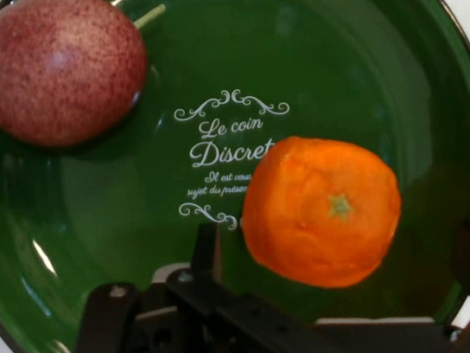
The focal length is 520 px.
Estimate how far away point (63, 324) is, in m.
0.220
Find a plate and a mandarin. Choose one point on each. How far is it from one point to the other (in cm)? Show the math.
Plate: pixel (349, 51), depth ≈ 24.9 cm
Mandarin: pixel (323, 210), depth ≈ 19.3 cm
Offset across the image ≈ 7.2 cm
Depth offset = 24.9 − 19.3 = 5.6 cm
Straight-line distance = √(offset across the image² + depth offset²) = √(7.2² + 5.6²) = 9.1 cm
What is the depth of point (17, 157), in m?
0.236
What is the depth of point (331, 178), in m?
0.196
